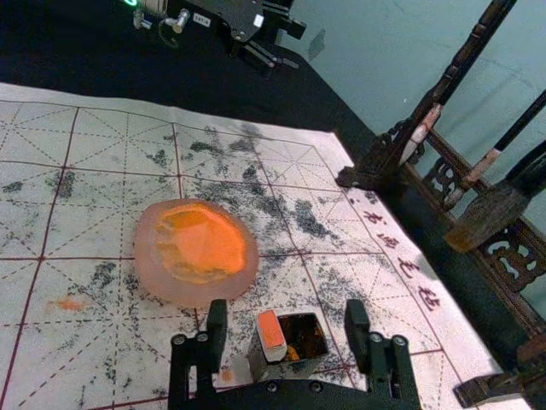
dish visible? Answer in JSON. Answer: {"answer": true}
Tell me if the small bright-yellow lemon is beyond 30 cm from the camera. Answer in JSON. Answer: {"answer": null}
I want to know how far the small block is from the camera. Use cm. Answer in JSON. Answer: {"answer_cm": 17.4}
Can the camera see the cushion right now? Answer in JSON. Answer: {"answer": false}
Find the small box. Give the pixel, then the depth in cm. Answer in JSON. Answer: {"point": [294, 370], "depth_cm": 19.1}
